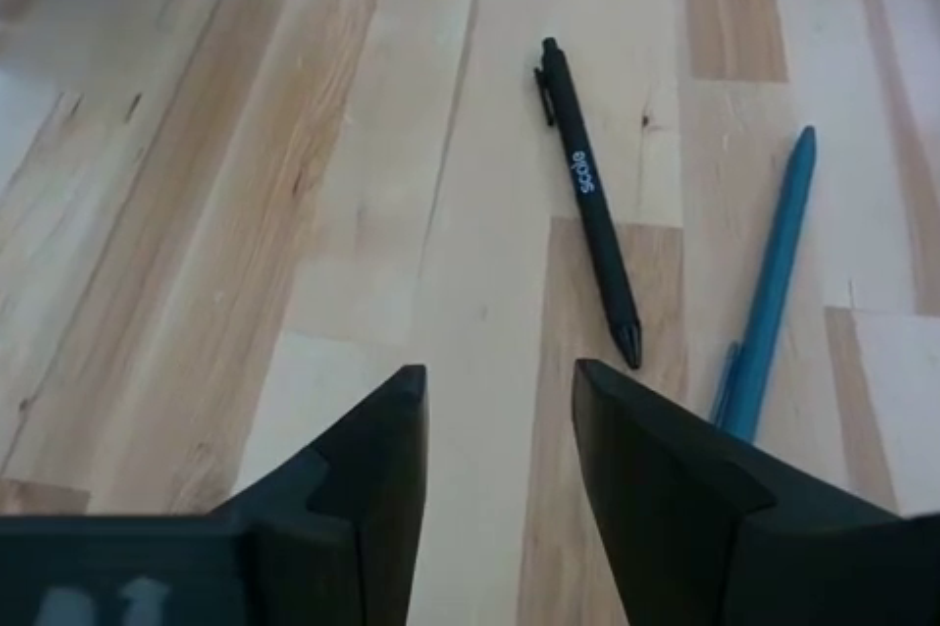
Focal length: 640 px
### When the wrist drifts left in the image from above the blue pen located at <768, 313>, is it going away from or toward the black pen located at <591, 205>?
Toward

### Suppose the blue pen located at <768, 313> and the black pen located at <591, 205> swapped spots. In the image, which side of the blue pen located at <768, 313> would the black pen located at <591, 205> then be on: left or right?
Right

